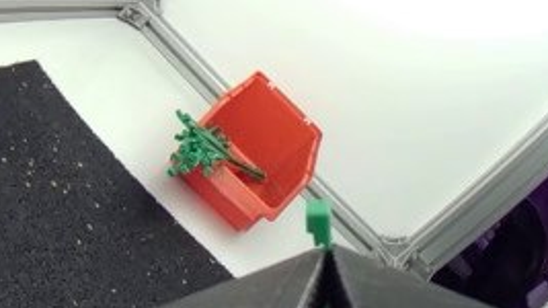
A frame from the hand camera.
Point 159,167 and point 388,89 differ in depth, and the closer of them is point 159,167.
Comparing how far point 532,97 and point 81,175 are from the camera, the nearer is point 81,175.
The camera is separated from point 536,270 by 35.4in.
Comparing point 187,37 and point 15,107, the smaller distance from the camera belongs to point 15,107.
